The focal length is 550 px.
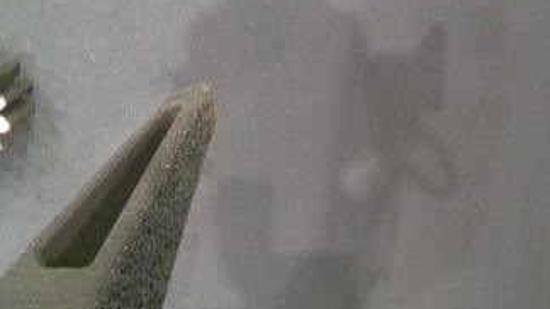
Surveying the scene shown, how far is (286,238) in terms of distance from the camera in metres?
0.307

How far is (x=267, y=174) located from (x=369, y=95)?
6.6 cm

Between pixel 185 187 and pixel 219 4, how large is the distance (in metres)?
0.160

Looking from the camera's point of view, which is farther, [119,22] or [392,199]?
[392,199]

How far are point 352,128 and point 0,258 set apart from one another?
18.7 centimetres

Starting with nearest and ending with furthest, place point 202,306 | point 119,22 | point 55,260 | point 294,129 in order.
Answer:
point 55,260 < point 119,22 < point 294,129 < point 202,306

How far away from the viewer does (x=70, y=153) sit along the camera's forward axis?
0.284 metres

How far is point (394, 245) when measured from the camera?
0.312 m

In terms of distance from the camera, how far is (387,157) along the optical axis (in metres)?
0.291

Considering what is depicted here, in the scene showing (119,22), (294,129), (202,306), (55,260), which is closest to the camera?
(55,260)

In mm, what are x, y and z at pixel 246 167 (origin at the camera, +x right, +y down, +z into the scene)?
(-13, 6, 290)

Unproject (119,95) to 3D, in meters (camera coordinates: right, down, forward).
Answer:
(-0.071, -0.028, 0.274)

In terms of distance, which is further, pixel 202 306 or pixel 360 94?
pixel 202 306

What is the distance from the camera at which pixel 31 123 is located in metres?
0.278

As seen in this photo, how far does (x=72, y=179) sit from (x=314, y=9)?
144 mm

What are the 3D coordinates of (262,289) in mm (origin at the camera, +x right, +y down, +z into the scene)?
(-5, 75, 319)

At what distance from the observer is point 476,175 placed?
29.7 cm

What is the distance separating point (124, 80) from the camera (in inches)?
10.67

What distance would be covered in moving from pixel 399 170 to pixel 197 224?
11.0 centimetres

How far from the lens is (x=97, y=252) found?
9.0cm

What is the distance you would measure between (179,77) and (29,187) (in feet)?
0.298

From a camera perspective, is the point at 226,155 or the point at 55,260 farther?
the point at 226,155

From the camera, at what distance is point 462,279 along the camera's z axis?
323mm
